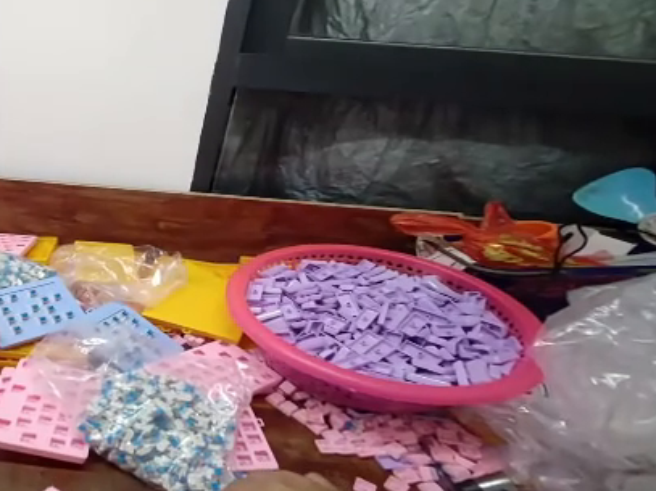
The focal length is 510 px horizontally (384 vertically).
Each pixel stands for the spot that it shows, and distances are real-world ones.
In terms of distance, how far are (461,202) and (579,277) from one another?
291 millimetres

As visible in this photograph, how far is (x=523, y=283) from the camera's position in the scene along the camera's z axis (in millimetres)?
838

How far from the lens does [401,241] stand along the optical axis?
983 mm

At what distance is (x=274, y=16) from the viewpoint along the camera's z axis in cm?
73.6

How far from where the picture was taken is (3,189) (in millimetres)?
711

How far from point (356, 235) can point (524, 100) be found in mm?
399

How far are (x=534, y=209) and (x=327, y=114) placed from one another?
408mm

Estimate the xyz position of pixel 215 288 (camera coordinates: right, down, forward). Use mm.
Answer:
(-154, 83, 740)

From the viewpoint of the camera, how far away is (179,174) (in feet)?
3.281

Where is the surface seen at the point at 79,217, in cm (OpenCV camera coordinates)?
(-39.9, -6.1, 79.1)

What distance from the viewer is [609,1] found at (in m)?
0.917

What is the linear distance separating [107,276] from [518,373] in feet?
1.619

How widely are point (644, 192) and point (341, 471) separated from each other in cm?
73.6

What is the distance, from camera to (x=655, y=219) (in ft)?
3.251

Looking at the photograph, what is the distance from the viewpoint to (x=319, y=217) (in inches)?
33.51

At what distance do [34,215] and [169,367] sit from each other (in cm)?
43.7

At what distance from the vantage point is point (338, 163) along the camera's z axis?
0.999 meters

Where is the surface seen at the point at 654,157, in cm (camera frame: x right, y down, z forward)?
(50.8, -20.1, 115.6)
